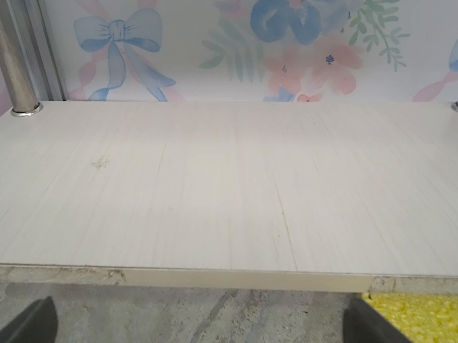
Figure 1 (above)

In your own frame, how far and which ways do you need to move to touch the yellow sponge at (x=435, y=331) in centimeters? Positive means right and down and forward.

+14.4, +8.8, +5.0

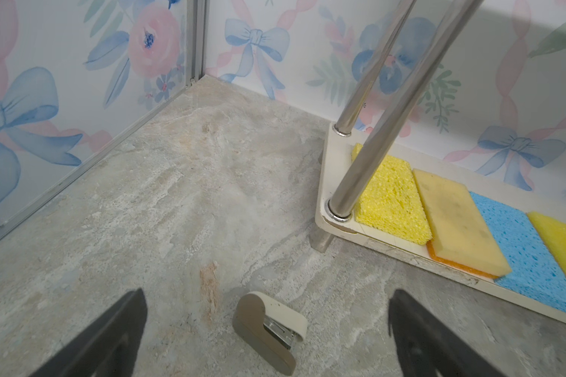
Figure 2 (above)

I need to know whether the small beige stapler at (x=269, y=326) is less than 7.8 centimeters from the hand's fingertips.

No

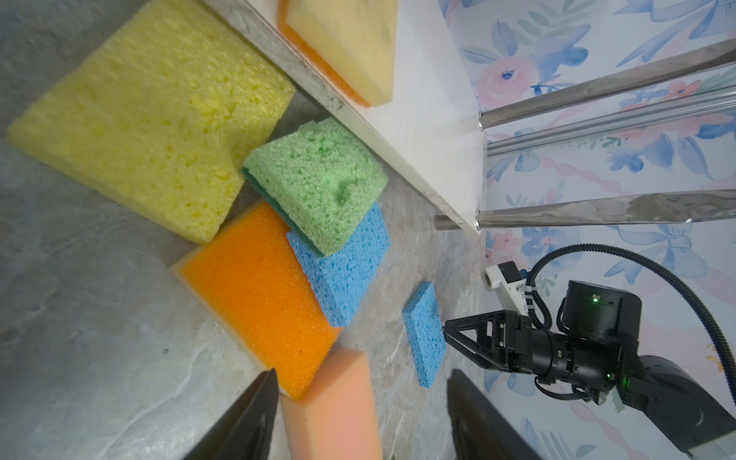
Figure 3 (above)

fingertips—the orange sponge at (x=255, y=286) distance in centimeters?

9.0

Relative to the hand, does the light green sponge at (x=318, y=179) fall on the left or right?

left

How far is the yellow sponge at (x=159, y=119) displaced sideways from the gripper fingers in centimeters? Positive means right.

-9.5

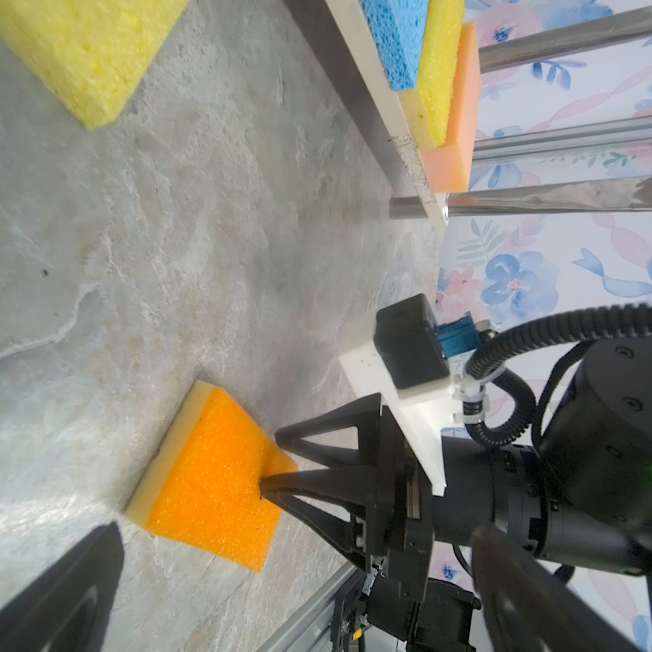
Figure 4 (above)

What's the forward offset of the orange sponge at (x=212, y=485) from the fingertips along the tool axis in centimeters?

8.0

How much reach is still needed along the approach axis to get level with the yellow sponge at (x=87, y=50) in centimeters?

9.0

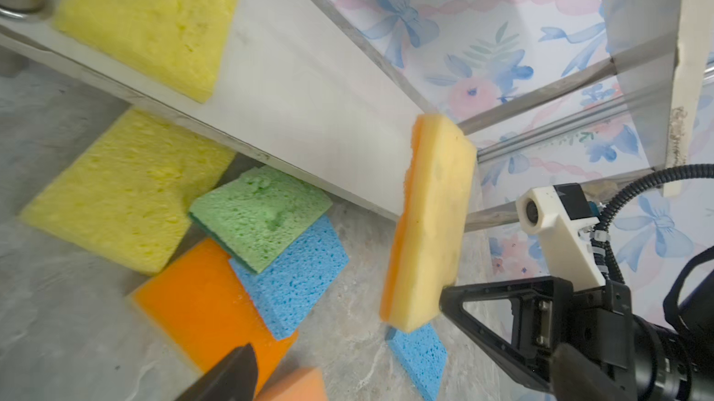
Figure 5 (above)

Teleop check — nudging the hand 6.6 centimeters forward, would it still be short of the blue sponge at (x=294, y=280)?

Yes

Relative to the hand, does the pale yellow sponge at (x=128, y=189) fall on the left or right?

left

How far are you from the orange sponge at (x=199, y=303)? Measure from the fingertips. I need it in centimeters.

20.1

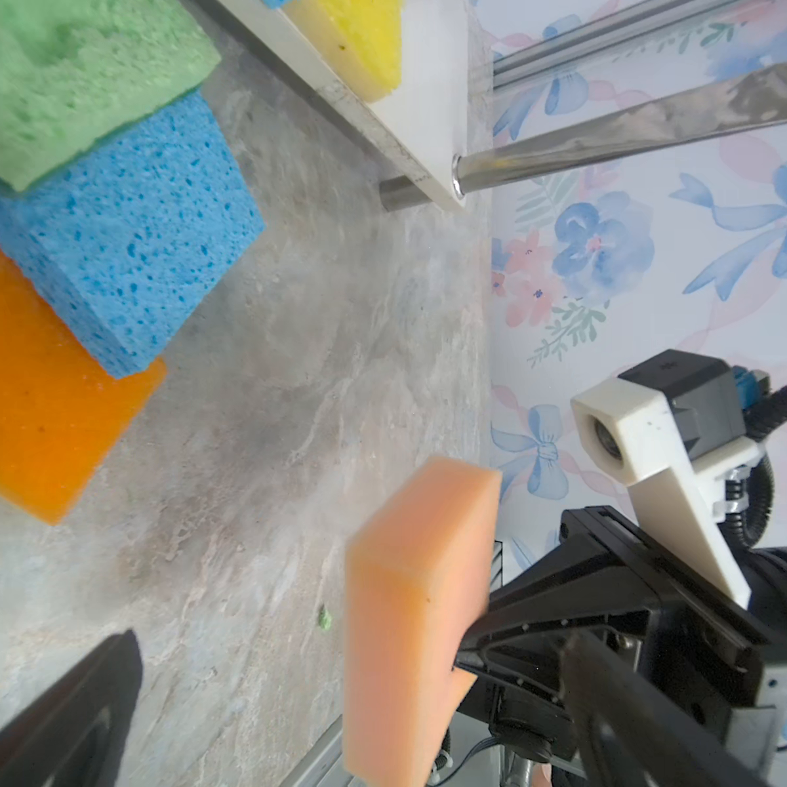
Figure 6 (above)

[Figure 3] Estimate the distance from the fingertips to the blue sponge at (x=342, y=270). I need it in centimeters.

10.3

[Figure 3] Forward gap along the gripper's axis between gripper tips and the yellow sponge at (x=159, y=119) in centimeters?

7.3

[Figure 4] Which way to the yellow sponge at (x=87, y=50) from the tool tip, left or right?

left

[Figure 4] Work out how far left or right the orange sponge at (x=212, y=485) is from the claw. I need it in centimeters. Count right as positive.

-4.3

